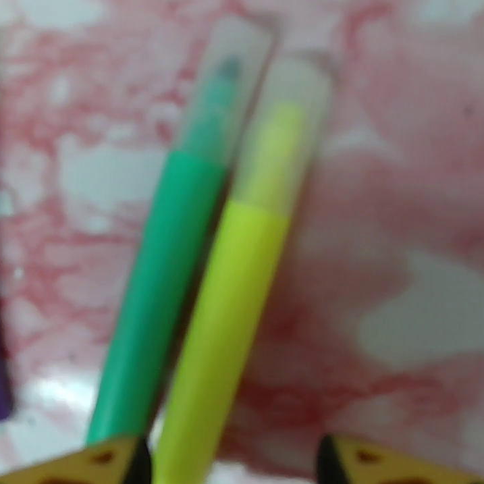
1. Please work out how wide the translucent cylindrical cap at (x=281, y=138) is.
That'd be about 1.7cm.
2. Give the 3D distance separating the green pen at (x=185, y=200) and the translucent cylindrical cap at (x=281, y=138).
roughly 2.8cm
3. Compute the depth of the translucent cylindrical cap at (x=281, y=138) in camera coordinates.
It's about 10.8cm away.
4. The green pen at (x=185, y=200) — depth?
Maybe 10.4cm.
